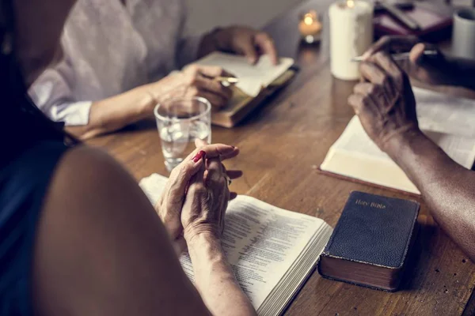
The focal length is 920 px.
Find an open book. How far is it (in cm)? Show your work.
Pixel: (248, 83)
Edges: (212, 113), (291, 58)
Size in pixels = sqrt((291 - 212)**2 + (113 - 58)**2) = 96 px
True size ~ 16.0 cm
Depth = focal length * true size / size in pixels = 920 * 16.0 / 96 = 153.3 cm
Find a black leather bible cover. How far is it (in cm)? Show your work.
Pixel: (371, 241)
Edges: (343, 280), (400, 199)
Size in pixels = sqrt((400 - 343)**2 + (280 - 199)**2) = 99 px
True size ~ 12.1 cm
Depth = focal length * true size / size in pixels = 920 * 12.1 / 99 = 112.4 cm
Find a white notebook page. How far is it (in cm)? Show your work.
Pixel: (248, 70)
Edges: (195, 62), (280, 75)
Size in pixels = sqrt((280 - 195)**2 + (75 - 62)**2) = 86 px
True size ~ 14.7 cm
Depth = focal length * true size / size in pixels = 920 * 14.7 / 86 = 157.3 cm
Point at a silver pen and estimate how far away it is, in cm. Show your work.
Pixel: (400, 55)
Edges: (351, 60), (438, 52)
Size in pixels = sqrt((438 - 351)**2 + (60 - 52)**2) = 87 px
True size ~ 13.7 cm
Depth = focal length * true size / size in pixels = 920 * 13.7 / 87 = 144.9 cm
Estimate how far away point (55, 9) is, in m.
0.975
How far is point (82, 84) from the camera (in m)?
1.580
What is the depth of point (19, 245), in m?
0.921
